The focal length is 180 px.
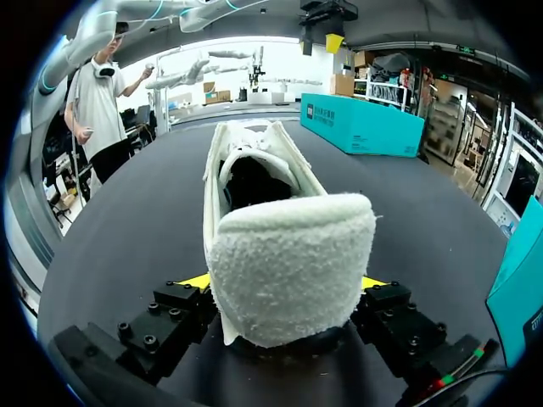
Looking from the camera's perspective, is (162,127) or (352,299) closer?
(352,299)

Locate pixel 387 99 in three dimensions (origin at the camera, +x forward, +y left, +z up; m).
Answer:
(2.534, -2.012, 2.116)

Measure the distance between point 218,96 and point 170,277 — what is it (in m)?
4.367

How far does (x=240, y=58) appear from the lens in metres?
1.130

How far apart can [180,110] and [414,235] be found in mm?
4485

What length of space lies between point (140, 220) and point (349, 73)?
17.851 ft

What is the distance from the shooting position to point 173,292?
0.210 ft

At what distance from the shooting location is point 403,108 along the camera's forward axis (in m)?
2.238

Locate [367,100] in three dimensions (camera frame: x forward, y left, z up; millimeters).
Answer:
(3089, -1870, 2403)

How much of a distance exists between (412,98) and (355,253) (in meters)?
3.409

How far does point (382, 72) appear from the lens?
228.2cm

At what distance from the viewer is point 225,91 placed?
3.269 meters

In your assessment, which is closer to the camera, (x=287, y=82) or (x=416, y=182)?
(x=416, y=182)

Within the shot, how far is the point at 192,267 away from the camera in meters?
0.149

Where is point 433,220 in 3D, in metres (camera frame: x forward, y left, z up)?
(0.208, -0.240, -0.019)

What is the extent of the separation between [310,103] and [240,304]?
2.097ft

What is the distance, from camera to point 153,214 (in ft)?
0.684

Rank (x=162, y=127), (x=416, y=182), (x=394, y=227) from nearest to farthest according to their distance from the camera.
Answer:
1. (x=394, y=227)
2. (x=416, y=182)
3. (x=162, y=127)

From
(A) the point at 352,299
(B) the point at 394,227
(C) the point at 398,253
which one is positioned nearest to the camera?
(A) the point at 352,299

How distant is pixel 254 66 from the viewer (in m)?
1.213

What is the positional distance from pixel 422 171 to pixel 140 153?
90.2 centimetres

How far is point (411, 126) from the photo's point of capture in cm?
38.4

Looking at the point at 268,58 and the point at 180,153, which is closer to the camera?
the point at 180,153
